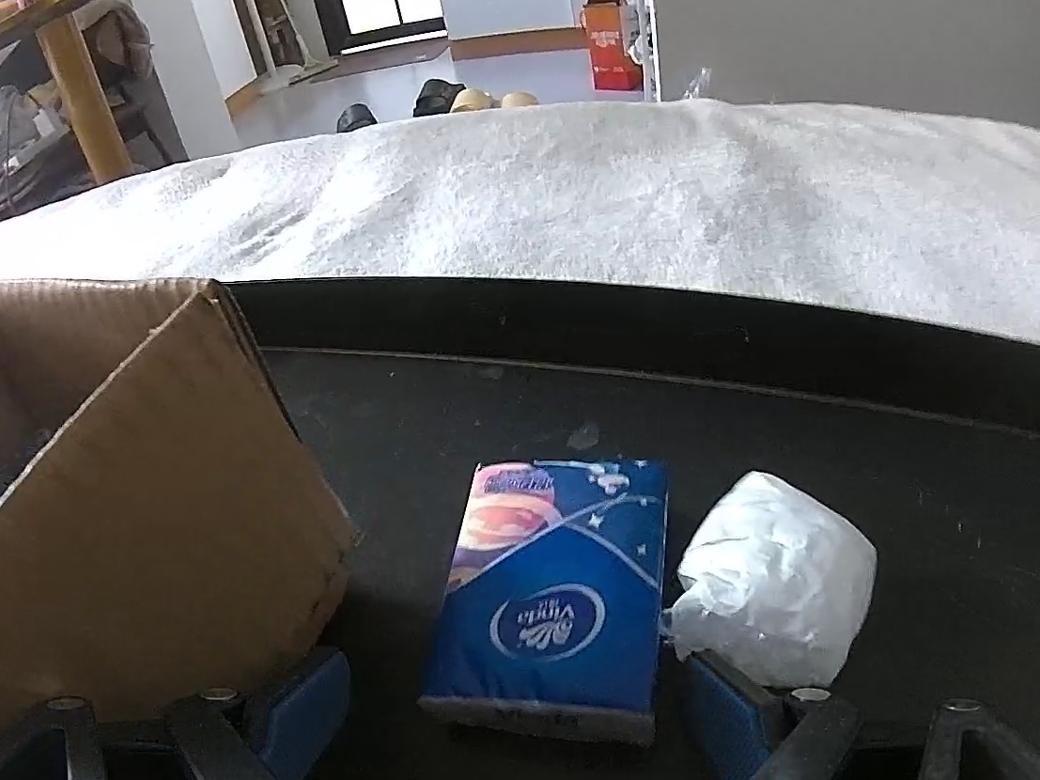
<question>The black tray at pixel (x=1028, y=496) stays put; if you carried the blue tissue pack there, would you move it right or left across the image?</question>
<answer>right</answer>
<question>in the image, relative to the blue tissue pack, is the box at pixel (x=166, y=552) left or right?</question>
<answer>left</answer>
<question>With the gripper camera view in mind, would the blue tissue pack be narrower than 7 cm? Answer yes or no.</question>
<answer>yes</answer>
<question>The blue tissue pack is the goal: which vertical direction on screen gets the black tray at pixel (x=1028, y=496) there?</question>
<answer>down</answer>
